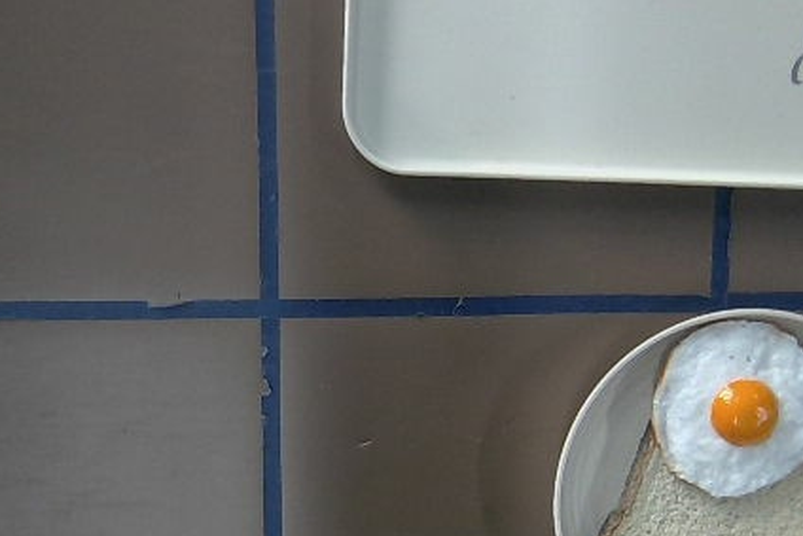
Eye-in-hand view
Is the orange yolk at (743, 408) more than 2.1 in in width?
No.
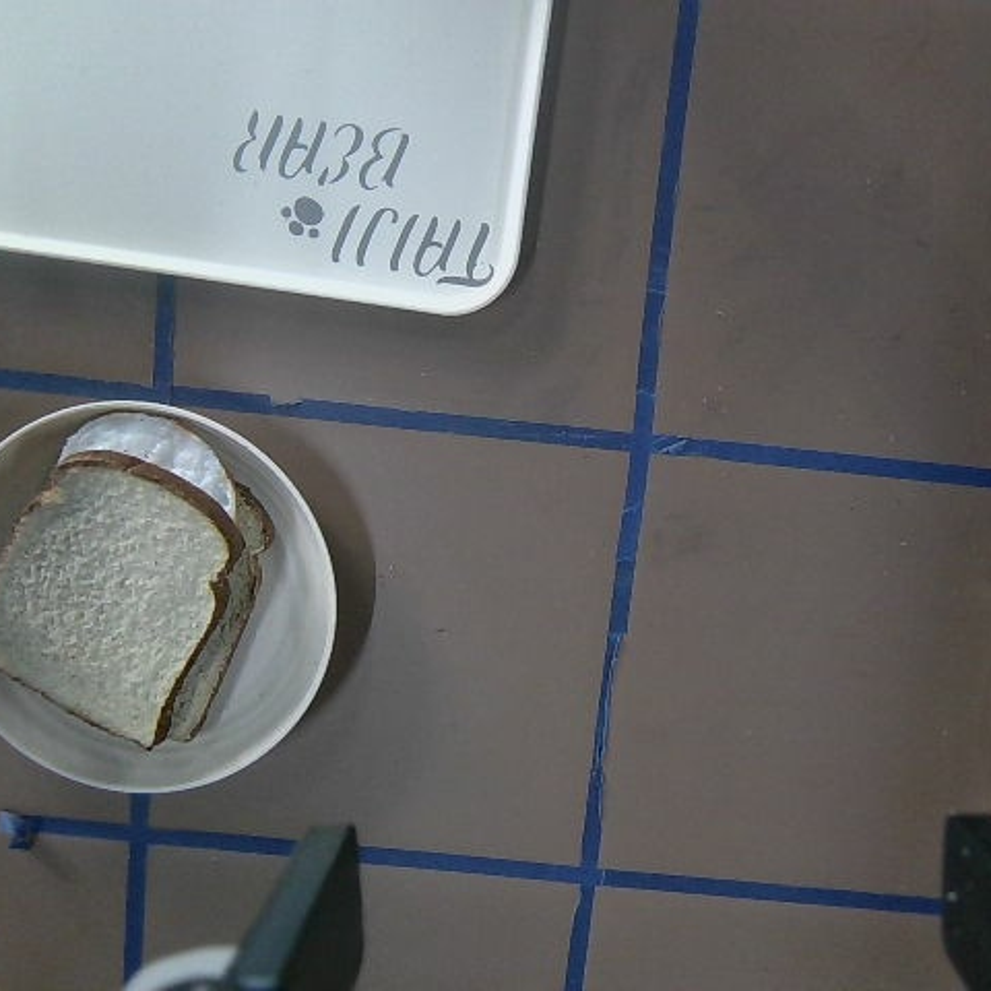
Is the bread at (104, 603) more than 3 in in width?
Yes.
